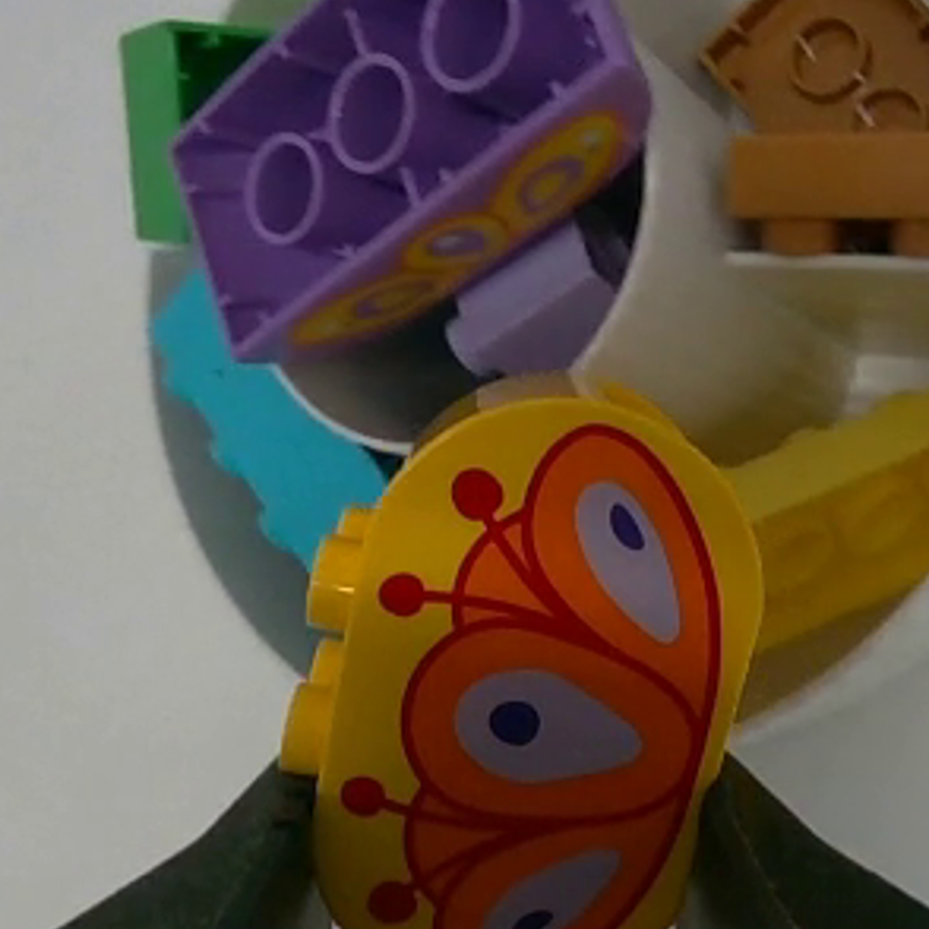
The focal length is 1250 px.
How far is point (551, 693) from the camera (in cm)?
12.2
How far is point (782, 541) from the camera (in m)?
0.177
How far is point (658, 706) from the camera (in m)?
0.123
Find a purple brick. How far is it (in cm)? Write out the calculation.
Location: (456, 96)
Opposite edges: (310, 9), (536, 238)
Size in pixels = √((536 − 310)² + (238 − 9)²) = 322 px
Actual size ≈ 3.6 cm
Depth = focal length × actual size ÷ size in pixels = 1250 × 3.6 ÷ 322 = 14.0 cm
